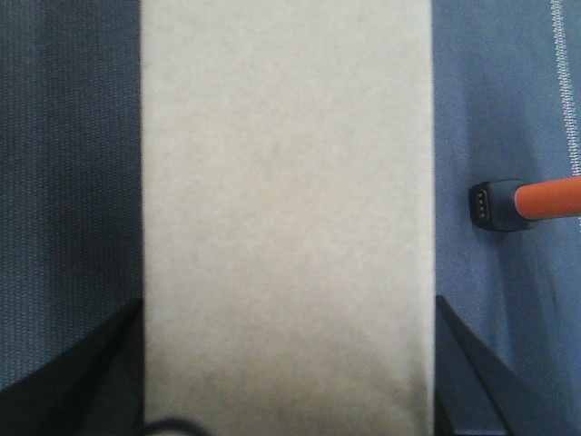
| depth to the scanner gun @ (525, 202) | 11.7 inches |
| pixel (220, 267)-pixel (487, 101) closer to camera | pixel (220, 267) |
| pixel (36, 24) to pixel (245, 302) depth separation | 5.7 inches |
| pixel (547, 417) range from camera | 2.5 inches |
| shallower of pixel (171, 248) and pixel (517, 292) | pixel (171, 248) |
